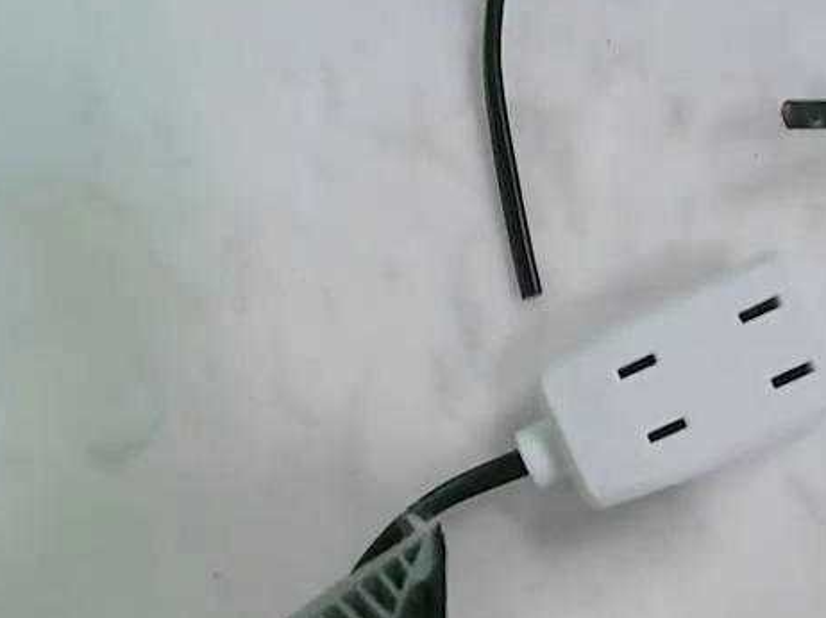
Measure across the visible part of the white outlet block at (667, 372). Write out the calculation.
Real span ≈ 2.8 cm
Endpoints: (640, 312), (711, 469)
Span in the image = √((711 − 640)² + (469 − 312)²) = 172 px
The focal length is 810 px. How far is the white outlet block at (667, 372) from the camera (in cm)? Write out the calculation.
Distance from the camera = focal length × real span / span in the image = 810 × 2.8 / 172 = 13.2 cm
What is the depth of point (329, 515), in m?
0.160
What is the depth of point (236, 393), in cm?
16.5
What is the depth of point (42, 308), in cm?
17.3
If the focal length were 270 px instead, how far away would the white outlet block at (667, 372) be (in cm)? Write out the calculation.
Distance from the camera = focal length × real span / span in the image = 270 × 2.8 / 172 = 4.4 cm
